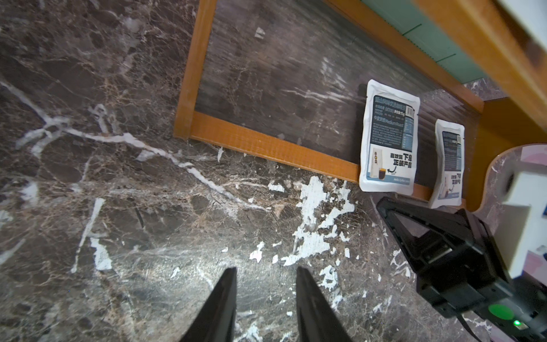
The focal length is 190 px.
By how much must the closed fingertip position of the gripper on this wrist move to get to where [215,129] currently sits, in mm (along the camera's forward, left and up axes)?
(63, 42, 82)

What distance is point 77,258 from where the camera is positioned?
146 mm

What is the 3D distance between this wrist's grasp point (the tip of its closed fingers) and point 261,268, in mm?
124

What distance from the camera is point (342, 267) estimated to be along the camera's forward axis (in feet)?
0.841

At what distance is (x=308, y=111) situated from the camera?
22.2cm

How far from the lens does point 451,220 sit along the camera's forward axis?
201 millimetres

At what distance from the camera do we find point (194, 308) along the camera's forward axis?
18.2 centimetres

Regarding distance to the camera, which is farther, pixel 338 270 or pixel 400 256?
pixel 400 256

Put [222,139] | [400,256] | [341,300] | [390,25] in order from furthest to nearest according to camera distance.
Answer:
1. [400,256]
2. [341,300]
3. [390,25]
4. [222,139]

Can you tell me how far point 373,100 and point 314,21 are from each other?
0.361 feet

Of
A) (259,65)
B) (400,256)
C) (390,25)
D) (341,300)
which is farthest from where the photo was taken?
(400,256)

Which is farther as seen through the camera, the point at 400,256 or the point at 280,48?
the point at 400,256

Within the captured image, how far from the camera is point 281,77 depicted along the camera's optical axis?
20.5 centimetres

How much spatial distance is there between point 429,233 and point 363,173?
3.67 inches

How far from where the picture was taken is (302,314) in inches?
3.11

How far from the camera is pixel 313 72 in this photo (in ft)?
0.724

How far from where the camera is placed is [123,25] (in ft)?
0.488

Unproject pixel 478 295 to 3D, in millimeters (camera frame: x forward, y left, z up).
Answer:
(166, -185, -102)

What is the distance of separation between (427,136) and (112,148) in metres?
0.420

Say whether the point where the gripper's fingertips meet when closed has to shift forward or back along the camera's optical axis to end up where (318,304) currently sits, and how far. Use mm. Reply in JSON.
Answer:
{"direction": "back", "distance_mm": 25}

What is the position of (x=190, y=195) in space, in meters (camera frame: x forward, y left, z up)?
(0.176, 0.070, -0.021)

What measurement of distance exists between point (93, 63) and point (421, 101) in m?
0.405

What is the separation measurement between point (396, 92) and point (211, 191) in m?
0.257

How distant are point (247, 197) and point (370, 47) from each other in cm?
24.3

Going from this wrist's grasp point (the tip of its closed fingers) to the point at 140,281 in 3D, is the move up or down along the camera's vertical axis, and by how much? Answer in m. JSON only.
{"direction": "down", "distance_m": 0.038}

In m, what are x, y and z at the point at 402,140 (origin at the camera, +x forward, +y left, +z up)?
(0.250, -0.177, 0.037)
